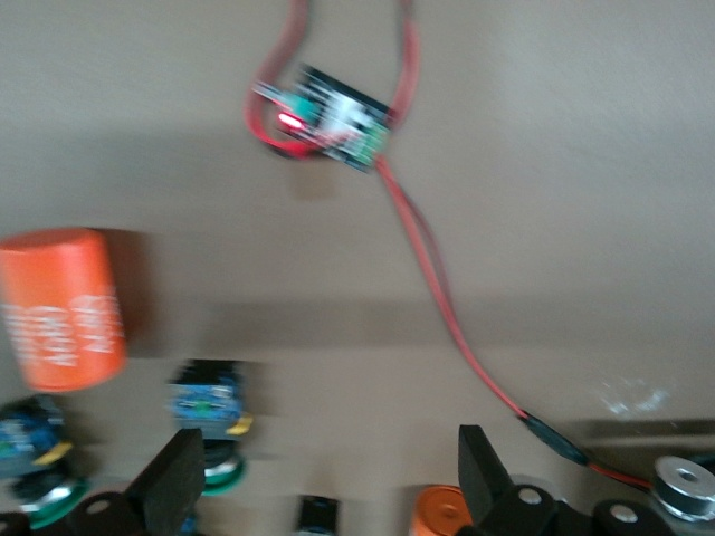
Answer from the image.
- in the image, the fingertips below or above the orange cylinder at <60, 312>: below
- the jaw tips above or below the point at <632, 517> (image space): above
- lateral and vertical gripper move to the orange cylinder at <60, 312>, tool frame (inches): left by 5.8, up by 1.4
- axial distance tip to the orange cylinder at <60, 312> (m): 0.063
